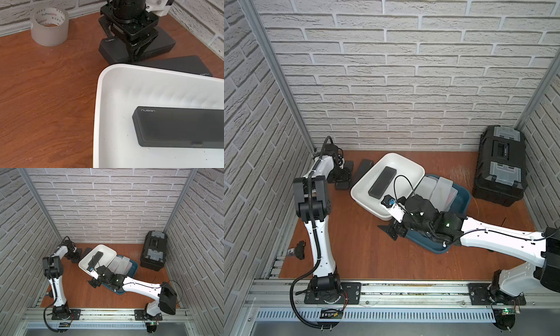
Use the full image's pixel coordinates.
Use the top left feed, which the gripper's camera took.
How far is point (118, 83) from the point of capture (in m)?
0.393

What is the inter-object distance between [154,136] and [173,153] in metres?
0.062

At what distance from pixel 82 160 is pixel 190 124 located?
0.195 metres

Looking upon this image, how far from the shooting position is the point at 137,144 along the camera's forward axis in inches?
14.04

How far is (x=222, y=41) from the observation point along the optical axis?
607 millimetres

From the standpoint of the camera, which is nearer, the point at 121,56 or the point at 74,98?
the point at 74,98

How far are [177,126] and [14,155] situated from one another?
11.21 inches

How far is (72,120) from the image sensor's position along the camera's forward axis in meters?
0.361

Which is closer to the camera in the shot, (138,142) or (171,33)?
(138,142)

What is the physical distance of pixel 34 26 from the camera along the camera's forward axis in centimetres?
44.5

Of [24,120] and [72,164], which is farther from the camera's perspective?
[24,120]

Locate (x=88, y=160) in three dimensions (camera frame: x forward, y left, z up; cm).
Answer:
(32.1, 4.2, -12.3)

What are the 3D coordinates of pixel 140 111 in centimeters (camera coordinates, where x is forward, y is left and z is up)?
(35.9, -4.7, -4.7)

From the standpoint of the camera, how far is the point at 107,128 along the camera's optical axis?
0.348m

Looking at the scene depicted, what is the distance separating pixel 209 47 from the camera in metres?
0.634

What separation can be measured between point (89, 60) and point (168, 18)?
1.009ft

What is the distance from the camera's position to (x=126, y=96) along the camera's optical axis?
41.2 cm
